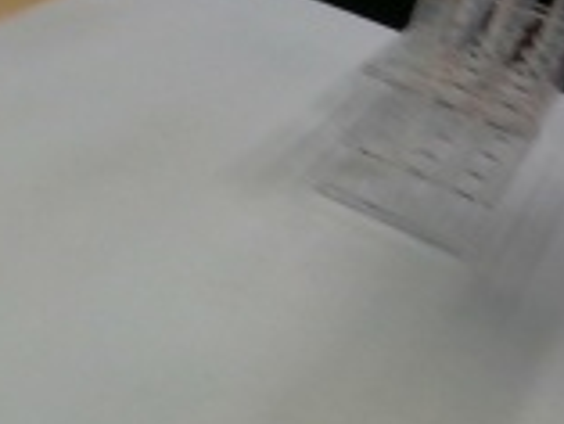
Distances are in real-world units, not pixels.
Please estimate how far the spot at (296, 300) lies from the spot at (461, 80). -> 13.4 cm.
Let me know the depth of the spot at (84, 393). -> 27.1 cm.
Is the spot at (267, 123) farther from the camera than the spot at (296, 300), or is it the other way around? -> The spot at (267, 123).
